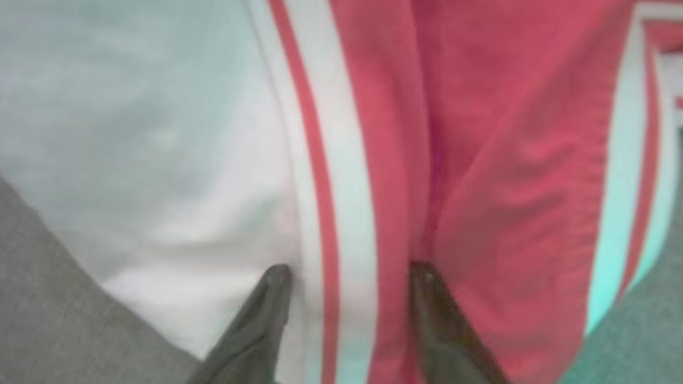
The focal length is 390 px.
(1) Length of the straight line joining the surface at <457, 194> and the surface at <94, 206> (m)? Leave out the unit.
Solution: 0.103
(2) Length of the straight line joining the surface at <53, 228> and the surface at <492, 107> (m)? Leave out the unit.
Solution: 0.134
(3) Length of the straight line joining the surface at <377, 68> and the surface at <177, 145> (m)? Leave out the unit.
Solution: 0.059
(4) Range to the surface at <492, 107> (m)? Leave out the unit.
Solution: 0.106
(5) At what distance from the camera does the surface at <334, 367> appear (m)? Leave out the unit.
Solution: 0.102
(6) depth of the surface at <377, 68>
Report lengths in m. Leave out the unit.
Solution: 0.107
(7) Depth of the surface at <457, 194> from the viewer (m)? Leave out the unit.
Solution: 0.102
